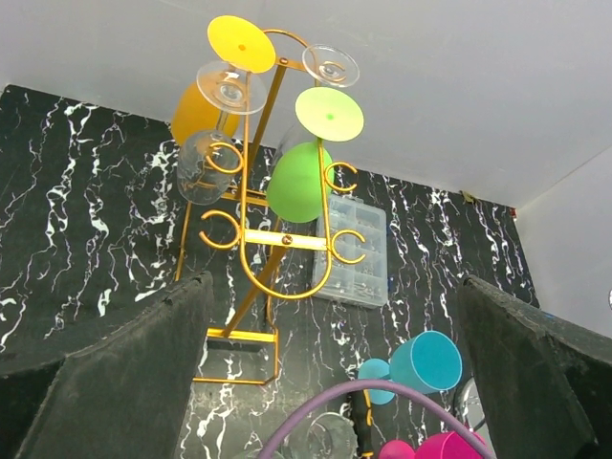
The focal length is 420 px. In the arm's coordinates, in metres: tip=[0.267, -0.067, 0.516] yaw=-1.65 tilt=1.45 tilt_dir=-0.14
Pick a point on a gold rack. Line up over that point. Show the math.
Gold rack: pixel (280, 241)
Spot straight below the gripper: (166, 431)
Offset right in the image ≈ 0.031 m
Offset up in the image ≈ 0.119 m
Image right, in the arm's axes = (cos(yaw), sin(yaw)) = (cos(-1.65), sin(-1.65)) = (-0.079, -0.997)
Image up, in the arm's axes = (-sin(yaw), cos(yaw)) = (0.997, -0.079)
Move = offset right × image right + offset up × image up = 0.031 × (-0.079, -0.997) + 0.119 × (0.997, -0.079) = (0.116, -0.040) m
Goal = tip + move = (0.267, -0.067) + (0.116, -0.040) = (0.383, -0.107) m
Length of the move = √(0.116² + (-0.040)²) = 0.123 m
Already lined up (within 0.02 m)? 0.123 ≥ 0.02, so no
